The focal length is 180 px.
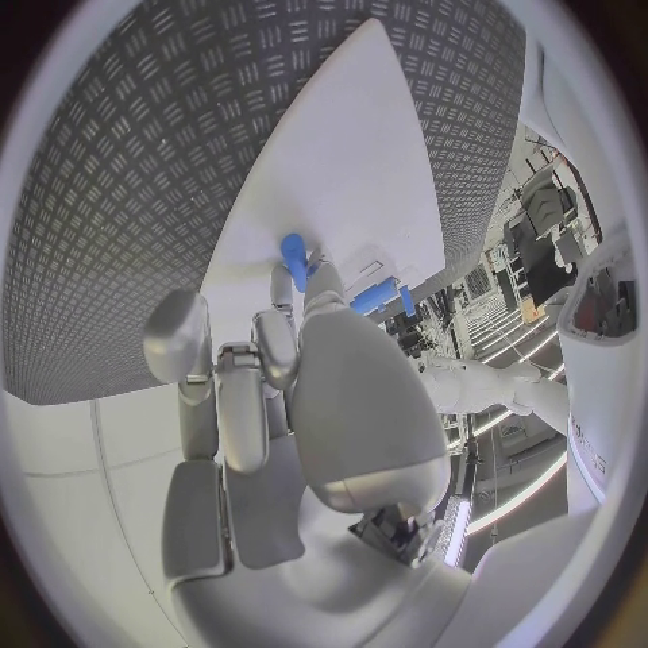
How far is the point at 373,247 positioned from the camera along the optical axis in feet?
0.500

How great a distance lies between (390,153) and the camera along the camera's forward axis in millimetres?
75

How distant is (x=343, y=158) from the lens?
0.237ft

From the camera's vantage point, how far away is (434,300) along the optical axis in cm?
76.2

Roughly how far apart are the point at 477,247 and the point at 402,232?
12.60 inches

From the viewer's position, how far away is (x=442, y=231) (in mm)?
176

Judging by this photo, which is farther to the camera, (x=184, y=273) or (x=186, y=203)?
(x=184, y=273)

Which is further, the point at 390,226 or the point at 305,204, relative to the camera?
the point at 390,226

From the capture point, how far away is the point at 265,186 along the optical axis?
0.073m

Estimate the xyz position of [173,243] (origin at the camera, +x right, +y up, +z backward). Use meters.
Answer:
(-0.080, 0.035, -0.078)

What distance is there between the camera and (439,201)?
126 millimetres

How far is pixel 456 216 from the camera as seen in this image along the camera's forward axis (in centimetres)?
15.7

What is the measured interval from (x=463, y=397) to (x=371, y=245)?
389 mm

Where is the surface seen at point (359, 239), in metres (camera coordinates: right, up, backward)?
(0.033, 0.052, -0.136)

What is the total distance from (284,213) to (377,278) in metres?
0.117

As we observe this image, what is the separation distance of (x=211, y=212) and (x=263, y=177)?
0.104ft

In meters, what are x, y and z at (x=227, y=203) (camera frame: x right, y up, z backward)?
(-0.045, 0.047, -0.076)

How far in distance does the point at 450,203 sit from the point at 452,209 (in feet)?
0.058

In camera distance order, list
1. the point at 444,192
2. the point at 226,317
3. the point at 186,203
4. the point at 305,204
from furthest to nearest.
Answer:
the point at 226,317, the point at 444,192, the point at 305,204, the point at 186,203

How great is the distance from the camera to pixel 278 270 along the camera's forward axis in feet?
0.408

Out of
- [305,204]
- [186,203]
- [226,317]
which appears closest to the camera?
[186,203]

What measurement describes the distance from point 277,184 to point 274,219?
0.020 meters

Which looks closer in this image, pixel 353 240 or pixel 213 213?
pixel 213 213
